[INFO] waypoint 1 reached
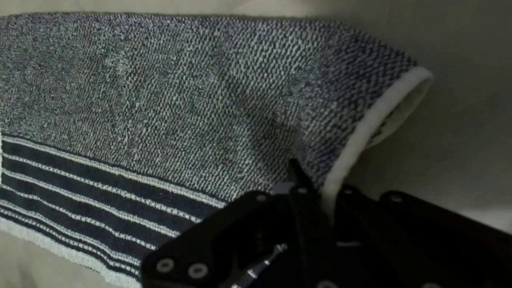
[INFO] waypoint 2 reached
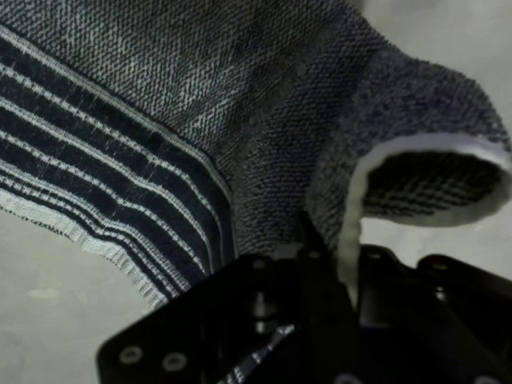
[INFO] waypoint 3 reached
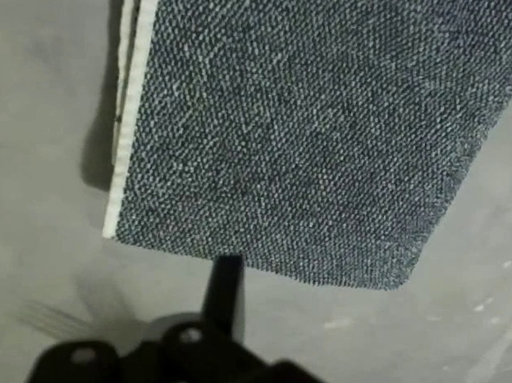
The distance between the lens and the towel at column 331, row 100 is thirty-five centimetres.
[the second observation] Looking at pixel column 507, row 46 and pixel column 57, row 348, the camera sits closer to pixel column 507, row 46.
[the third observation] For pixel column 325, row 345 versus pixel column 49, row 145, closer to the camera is pixel column 49, row 145.
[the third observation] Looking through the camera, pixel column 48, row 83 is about thirty-four centimetres away.
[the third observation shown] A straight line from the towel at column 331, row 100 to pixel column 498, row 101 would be eleven centimetres long.
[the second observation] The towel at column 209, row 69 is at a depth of twenty-seven centimetres.
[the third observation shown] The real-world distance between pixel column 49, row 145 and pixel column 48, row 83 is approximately four centimetres.
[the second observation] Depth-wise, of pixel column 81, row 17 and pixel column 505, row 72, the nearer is pixel column 81, row 17.
